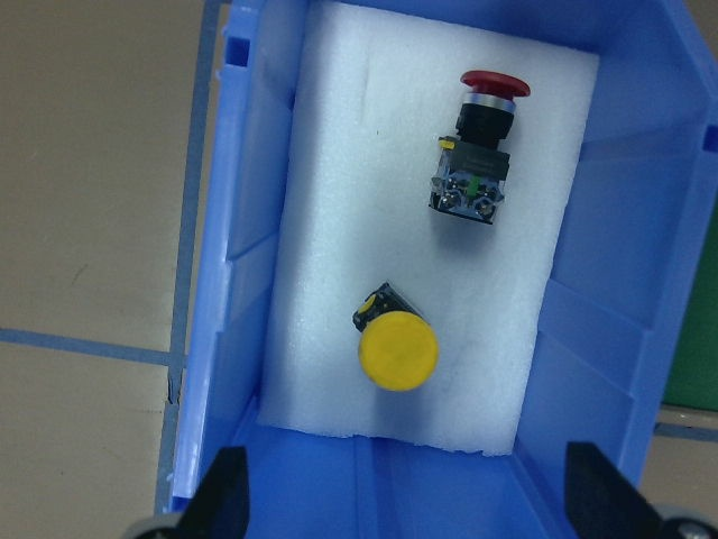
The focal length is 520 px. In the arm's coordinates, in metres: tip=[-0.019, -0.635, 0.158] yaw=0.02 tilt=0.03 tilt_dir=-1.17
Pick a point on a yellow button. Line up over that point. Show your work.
Yellow button: pixel (397, 353)
Spot straight below the gripper: (387, 367)
Offset right in the image ≈ 0.005 m
Offset up in the image ≈ 0.007 m
Image right, in the arm's axes = (cos(yaw), sin(yaw)) = (cos(0.02), sin(0.02)) = (1.000, 0.020)
Image up, in the arm's axes = (-sin(yaw), cos(yaw)) = (-0.020, 1.000)
Move = offset right * image right + offset up * image up = 0.005 * (1.000, 0.020) + 0.007 * (-0.020, 1.000) = (0.005, 0.007) m
Target = tip + move = (-0.019, -0.635) + (0.005, 0.007) = (-0.014, -0.628) m
Length of the move = sqrt(0.005^2 + 0.007^2) = 0.009 m
Lined up already (within 0.02 m)? 0.009 < 0.02, so yes
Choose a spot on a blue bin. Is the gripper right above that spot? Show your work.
Blue bin: pixel (224, 281)
Spot straight below the gripper: (387, 367)
Offset right in the image ≈ -0.068 m
Offset up in the image ≈ 0.047 m
Image right, in the arm's axes = (cos(yaw), sin(yaw)) = (cos(0.02), sin(0.02)) = (1.000, 0.020)
Image up, in the arm's axes = (-sin(yaw), cos(yaw)) = (-0.020, 1.000)
Move = offset right * image right + offset up * image up = -0.068 * (1.000, 0.020) + 0.047 * (-0.020, 1.000) = (-0.069, 0.046) m
Target = tip + move = (-0.019, -0.635) + (-0.069, 0.046) = (-0.088, -0.589) m
Length of the move = sqrt((-0.069)^2 + 0.046^2) = 0.083 m
Lined up (within 0.02 m)? 0.083 >= 0.02, so no
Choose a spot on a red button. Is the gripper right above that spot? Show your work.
Red button: pixel (480, 146)
Spot straight below the gripper: (387, 367)
Offset right in the image ≈ 0.053 m
Offset up in the image ≈ 0.106 m
Image right, in the arm's axes = (cos(yaw), sin(yaw)) = (cos(0.02), sin(0.02)) = (1.000, 0.020)
Image up, in the arm's axes = (-sin(yaw), cos(yaw)) = (-0.020, 1.000)
Move = offset right * image right + offset up * image up = 0.053 * (1.000, 0.020) + 0.106 * (-0.020, 1.000) = (0.051, 0.107) m
Target = tip + move = (-0.019, -0.635) + (0.051, 0.107) = (0.032, -0.528) m
Length of the move = sqrt(0.051^2 + 0.107^2) = 0.119 m
Lined up (within 0.02 m)? 0.119 >= 0.02, so no
